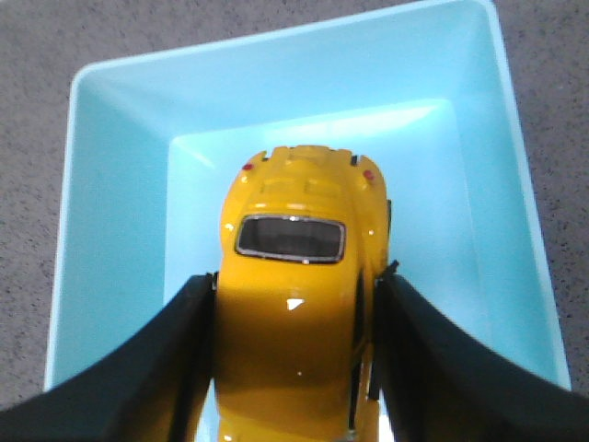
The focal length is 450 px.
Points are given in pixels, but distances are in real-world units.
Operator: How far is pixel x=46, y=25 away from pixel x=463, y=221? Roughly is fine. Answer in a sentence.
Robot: My estimate is 16 inches.
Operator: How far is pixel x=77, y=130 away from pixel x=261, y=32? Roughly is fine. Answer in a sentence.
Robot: My estimate is 7 inches.
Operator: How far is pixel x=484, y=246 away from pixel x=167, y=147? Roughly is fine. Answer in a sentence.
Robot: My estimate is 9 inches.
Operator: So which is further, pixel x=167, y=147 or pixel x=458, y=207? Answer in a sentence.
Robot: That would be pixel x=167, y=147.
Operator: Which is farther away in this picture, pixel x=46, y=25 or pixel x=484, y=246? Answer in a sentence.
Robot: Pixel x=46, y=25 is more distant.
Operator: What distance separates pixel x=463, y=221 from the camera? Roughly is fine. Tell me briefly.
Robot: 12 inches, roughly.
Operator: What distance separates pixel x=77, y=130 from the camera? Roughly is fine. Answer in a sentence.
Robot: That's 10 inches.
